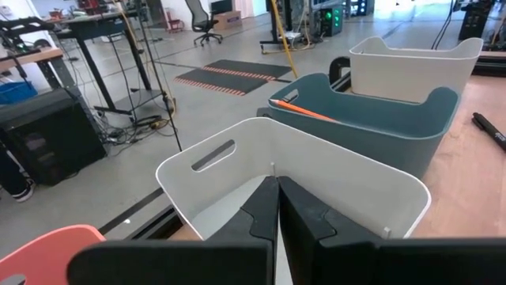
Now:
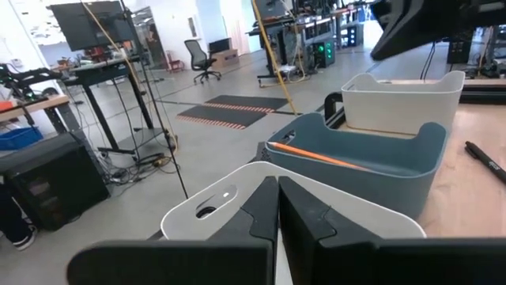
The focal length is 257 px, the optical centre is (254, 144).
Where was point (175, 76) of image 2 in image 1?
[174, 36]
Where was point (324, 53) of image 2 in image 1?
[331, 21]
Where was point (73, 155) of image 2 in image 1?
[69, 112]
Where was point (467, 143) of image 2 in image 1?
[475, 114]
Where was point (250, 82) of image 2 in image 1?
[252, 48]
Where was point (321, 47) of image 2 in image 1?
[329, 14]
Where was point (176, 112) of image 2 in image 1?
[175, 74]
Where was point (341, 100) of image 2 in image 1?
[348, 64]
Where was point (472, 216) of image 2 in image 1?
[472, 184]
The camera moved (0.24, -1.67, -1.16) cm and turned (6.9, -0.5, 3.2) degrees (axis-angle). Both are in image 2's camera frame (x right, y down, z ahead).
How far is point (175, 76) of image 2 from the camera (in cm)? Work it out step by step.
Same point in image 1: (174, 36)
Lens distortion: small
With the camera's turn undone = (174, 36) rotated by (-6.9, 0.5, -3.2) degrees = (175, 75)
Disparity in y = 75 - 76 = -1 px, too small to triangulate
Depth by eye: about 638.3 cm
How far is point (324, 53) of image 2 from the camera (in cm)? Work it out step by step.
Same point in image 1: (331, 21)
Lens distortion: small
With the camera's turn undone = (331, 21) rotated by (-6.9, 0.5, -3.2) degrees = (324, 53)
Disparity in x = 324 - 324 = 0 px, too small to triangulate
Depth by eye: about 464.8 cm
